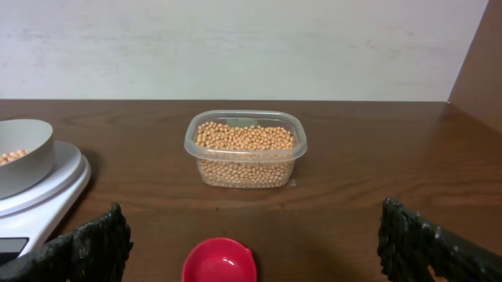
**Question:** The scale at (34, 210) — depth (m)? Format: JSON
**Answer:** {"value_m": 0.280}

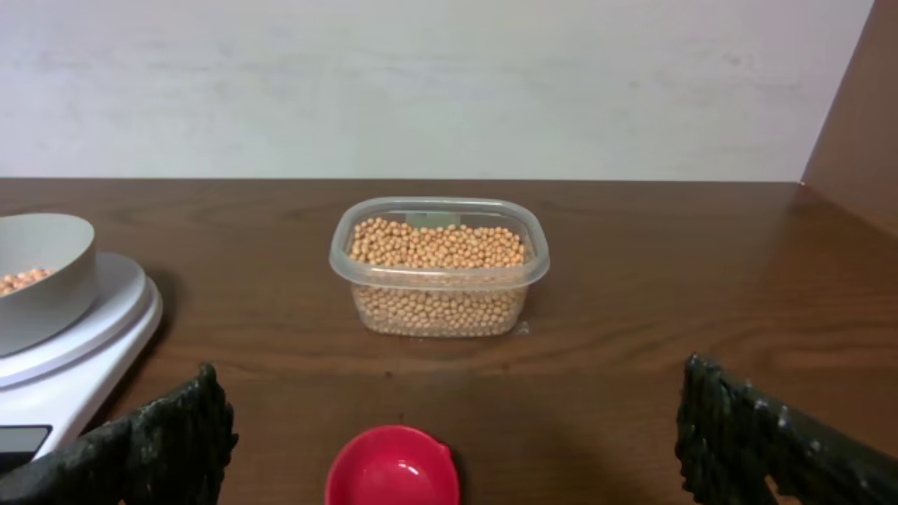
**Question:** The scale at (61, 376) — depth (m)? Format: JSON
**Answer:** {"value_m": 0.280}

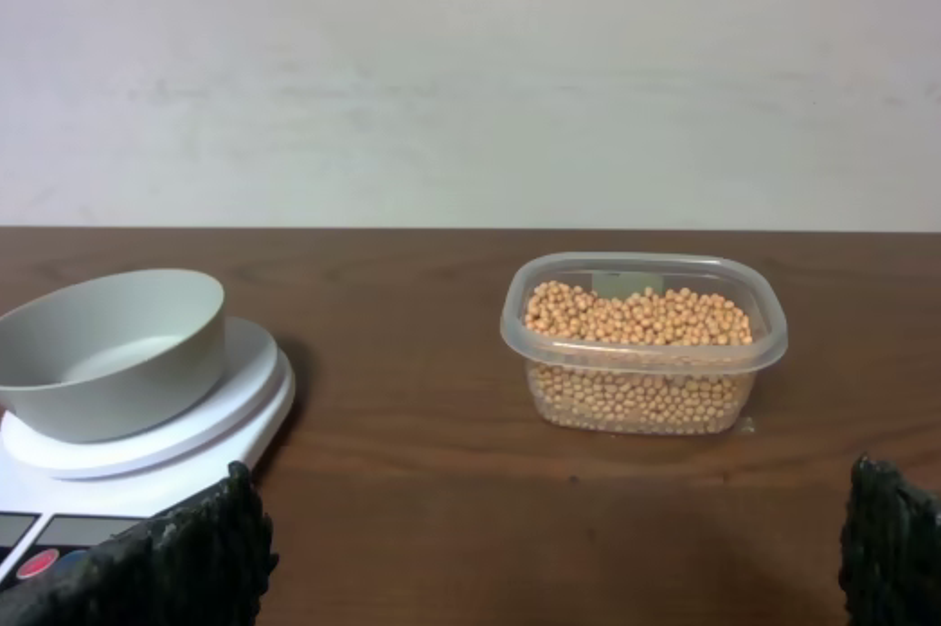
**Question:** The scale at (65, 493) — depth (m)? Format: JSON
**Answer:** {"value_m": 0.291}

